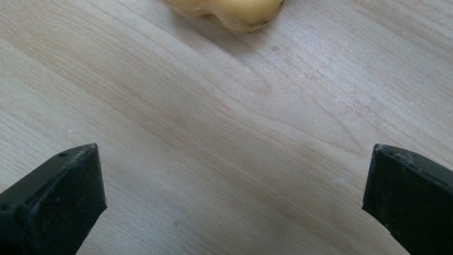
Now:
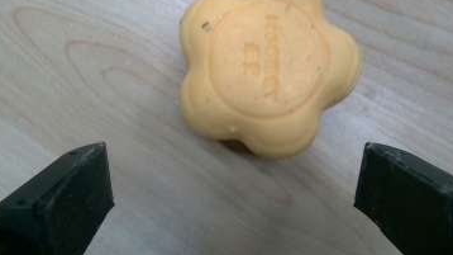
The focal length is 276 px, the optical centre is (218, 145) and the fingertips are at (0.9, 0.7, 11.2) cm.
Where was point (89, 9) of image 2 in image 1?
out of view
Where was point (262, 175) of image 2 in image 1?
[240, 64]
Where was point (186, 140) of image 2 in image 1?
[161, 30]
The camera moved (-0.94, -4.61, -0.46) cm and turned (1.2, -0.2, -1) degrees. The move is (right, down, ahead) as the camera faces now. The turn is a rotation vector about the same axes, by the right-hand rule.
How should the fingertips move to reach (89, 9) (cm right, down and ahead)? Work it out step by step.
Match in image 1: out of view, so can't triangulate
Depth by eye ≈ 12.6 cm
Right of the camera = (x - centre x) × depth / focal length = (89 - 218) × 12.6 / 276 = -5.9 cm
Down from the camera = (y - centre y) × depth / focal length = (9 - 145) × 12.6 / 276 = -6.2 cm
From the fingertips = (right, down, depth) - fingertips = (-5.9, -6.2, 12.6) - (0.9, 0.7, 11.2) = (-6.8, -6.9, 1.4) cm
Is that point where the fingertips would close? no
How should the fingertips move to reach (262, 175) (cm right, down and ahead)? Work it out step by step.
Match in image 1: (240, 64)
Lens distortion: small
Corrected for the turn = (240, 64) rotated by (-1.2, 0.2, 1) degrees = (242, 71)
Disparity in y = 71 - 175 = -104 px
Pixels from centre = 71 - 145 = -74 px
Depth = (focal length × move down - pixels from centre × move ahead) / disparity = (276 × (-4.61) - (-74) × (-0.46)) / (-104) = (-1272.36 - 34.04) / (-104) = -1306.4 / (-104) = 12.6 cm
Right of the camera = (x - centre x) × depth / focal length = (262 - 218) × 12.6 / 276 = 2.0 cm
Down from the camera = (y - centre y) × depth / focal length = (175 - 145) × 12.6 / 276 = 1.4 cm
From the fingertips = (right, down, depth) - fingertips = (2.0, 1.4, 12.6) - (0.9, 0.7, 11.2) = (1.1, 0.7, 1.4) cm
Is that point where the fingertips would close? maybe
